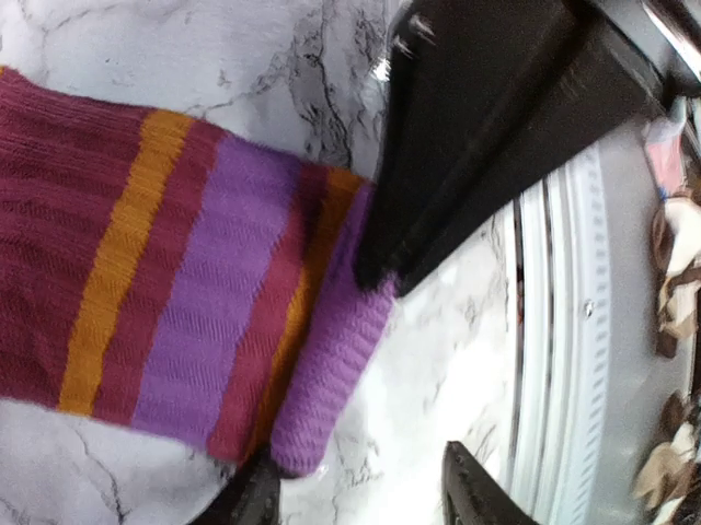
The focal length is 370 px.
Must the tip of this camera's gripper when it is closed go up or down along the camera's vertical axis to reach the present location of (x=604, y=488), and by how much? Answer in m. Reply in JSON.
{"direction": "down", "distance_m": 0.127}

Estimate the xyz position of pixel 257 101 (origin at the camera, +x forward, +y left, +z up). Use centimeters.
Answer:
(10.0, 3.0, 5.0)

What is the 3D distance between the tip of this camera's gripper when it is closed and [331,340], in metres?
0.036

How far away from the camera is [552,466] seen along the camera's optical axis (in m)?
0.176

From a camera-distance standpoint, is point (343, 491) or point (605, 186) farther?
point (605, 186)

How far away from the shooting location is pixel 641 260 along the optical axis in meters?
0.255

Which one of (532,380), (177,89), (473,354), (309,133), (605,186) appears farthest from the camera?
(605,186)

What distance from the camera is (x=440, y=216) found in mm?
77

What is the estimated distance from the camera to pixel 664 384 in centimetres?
30.5

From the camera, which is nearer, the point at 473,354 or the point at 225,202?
the point at 225,202

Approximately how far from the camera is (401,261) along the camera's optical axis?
8.7cm

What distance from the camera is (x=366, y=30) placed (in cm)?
12.1

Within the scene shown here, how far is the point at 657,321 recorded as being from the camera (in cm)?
27.5

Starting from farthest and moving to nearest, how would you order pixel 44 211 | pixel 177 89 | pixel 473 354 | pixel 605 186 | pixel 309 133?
pixel 605 186 → pixel 473 354 → pixel 309 133 → pixel 177 89 → pixel 44 211

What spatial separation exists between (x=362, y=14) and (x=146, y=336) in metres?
0.134

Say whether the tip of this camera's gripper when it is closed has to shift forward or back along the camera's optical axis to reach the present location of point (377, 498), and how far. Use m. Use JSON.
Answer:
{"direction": "forward", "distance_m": 0.022}

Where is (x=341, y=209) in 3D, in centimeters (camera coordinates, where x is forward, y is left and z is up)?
(10.6, 0.5, 1.8)

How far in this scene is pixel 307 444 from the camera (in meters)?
0.091

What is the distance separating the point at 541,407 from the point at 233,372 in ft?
0.517

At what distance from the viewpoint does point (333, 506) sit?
0.349ft

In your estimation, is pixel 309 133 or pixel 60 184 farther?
pixel 309 133

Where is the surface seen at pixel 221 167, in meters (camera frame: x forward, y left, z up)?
(0.090, 0.036, 0.027)

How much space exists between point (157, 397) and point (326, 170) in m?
0.079

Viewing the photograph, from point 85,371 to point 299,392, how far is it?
0.056 m

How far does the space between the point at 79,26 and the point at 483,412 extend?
20.2 cm

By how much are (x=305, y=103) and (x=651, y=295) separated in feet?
1.116

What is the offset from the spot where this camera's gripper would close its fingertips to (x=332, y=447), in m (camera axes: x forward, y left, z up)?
(0.014, 0.009, -0.003)
